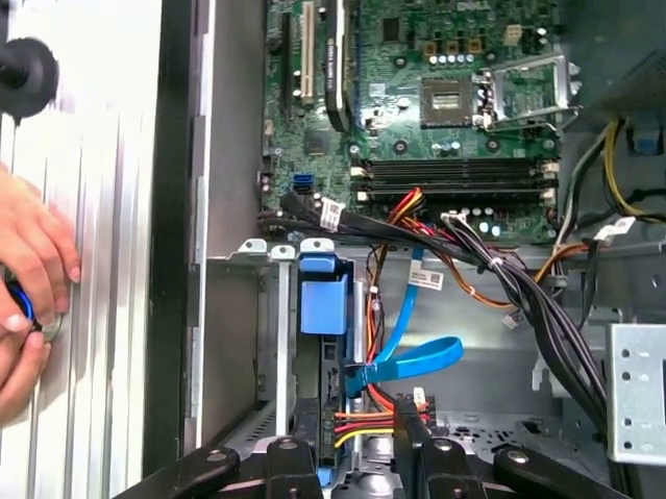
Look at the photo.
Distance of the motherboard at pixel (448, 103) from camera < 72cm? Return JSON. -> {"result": true}
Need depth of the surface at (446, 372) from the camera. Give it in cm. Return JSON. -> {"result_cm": 34.7}
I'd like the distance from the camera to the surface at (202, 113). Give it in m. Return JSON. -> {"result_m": 0.213}
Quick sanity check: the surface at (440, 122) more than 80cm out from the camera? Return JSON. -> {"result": false}
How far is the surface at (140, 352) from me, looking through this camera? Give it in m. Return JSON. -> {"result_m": 0.388}
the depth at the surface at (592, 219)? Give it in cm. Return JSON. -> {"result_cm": 32.6}
